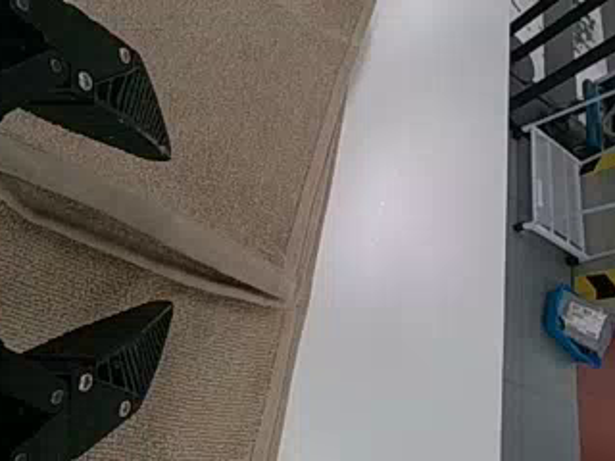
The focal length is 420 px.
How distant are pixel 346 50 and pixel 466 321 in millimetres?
238

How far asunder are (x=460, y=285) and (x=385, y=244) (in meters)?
0.079

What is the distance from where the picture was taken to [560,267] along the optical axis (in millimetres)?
1870

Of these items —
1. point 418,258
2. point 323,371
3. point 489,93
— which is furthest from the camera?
point 489,93

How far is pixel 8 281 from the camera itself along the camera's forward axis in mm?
190

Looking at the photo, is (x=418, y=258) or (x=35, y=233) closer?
(x=35, y=233)

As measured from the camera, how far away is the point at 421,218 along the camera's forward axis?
333 millimetres

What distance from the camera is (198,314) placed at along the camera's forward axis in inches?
8.92

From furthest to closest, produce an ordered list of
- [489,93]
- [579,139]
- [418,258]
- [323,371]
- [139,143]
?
[579,139] → [489,93] → [418,258] → [323,371] → [139,143]

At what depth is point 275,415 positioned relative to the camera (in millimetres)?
231

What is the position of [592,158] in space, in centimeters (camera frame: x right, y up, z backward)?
(144.0, 36.4, -203.3)

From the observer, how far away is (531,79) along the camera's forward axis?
2165 mm

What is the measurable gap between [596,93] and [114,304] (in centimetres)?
272.5

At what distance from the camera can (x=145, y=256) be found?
0.211m

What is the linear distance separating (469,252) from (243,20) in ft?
0.835

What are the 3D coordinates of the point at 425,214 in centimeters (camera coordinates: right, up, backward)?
(9.6, 1.3, -33.5)

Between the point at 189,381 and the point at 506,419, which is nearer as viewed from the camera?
the point at 189,381

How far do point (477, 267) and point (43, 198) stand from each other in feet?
1.020

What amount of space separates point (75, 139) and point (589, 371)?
2.161 metres

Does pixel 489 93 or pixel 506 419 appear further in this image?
pixel 506 419

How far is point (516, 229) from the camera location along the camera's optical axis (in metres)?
1.782

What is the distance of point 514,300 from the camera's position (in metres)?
1.651

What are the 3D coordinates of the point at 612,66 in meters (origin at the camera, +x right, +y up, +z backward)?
(1.919, 1.036, -2.528)
